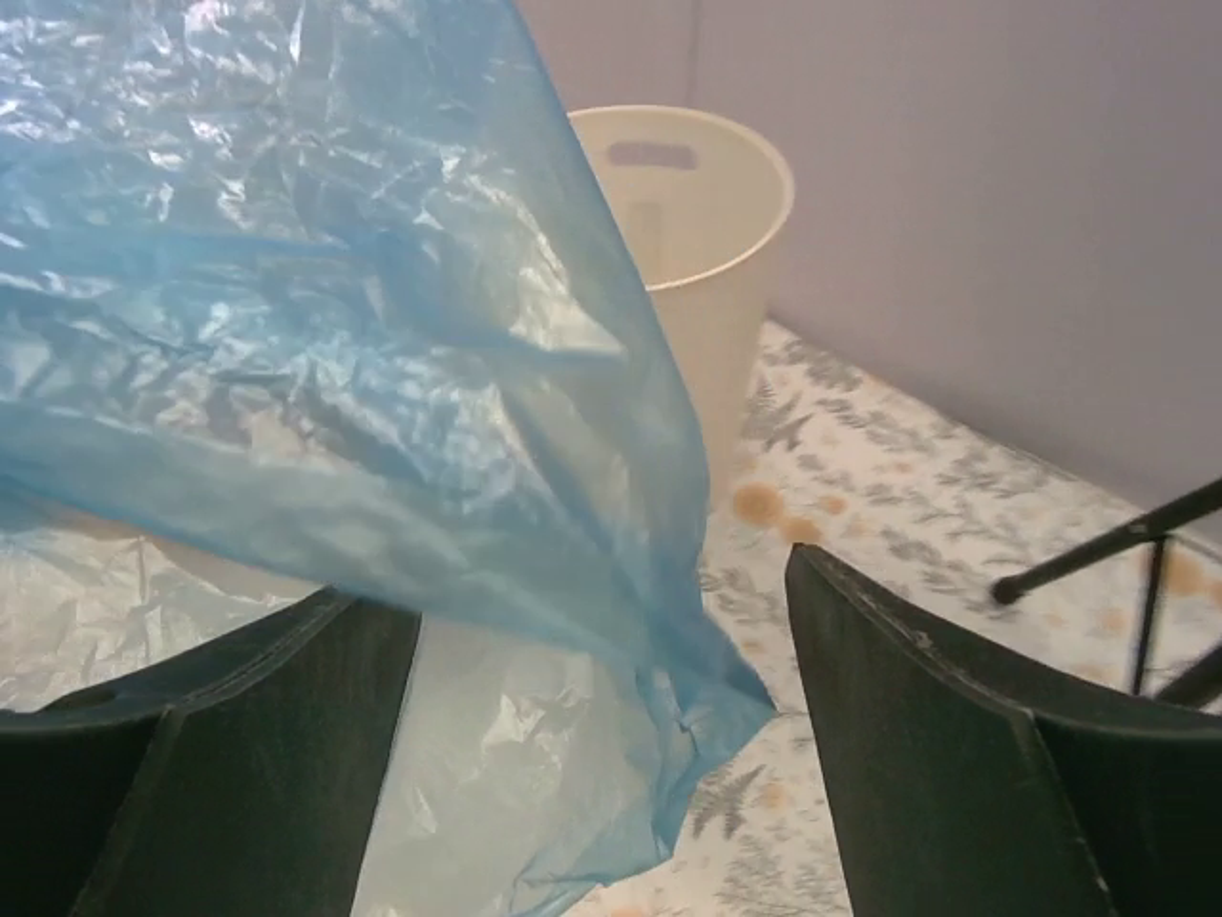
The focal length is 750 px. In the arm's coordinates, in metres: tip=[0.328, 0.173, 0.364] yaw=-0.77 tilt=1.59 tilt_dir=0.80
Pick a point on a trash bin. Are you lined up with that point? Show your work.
Trash bin: pixel (697, 190)
Spot straight below the gripper: (641, 915)
Error right in the image ≈ 0.051 m
Error up in the image ≈ 0.388 m
Image right, in the arm's axes = (cos(yaw), sin(yaw)) = (cos(-0.77), sin(-0.77)) = (0.718, -0.696)
Image up, in the arm's axes = (-sin(yaw), cos(yaw)) = (0.696, 0.718)
Move = error right × image right + error up × image up = 0.051 × (0.718, -0.696) + 0.388 × (0.696, 0.718) = (0.307, 0.243) m
Goal = tip + move = (0.328, 0.173) + (0.307, 0.243) = (0.635, 0.416) m
Length of the move = √(0.307² + 0.243²) = 0.392 m
Lined up (within 0.02 m)? 0.392 ≥ 0.02, so no
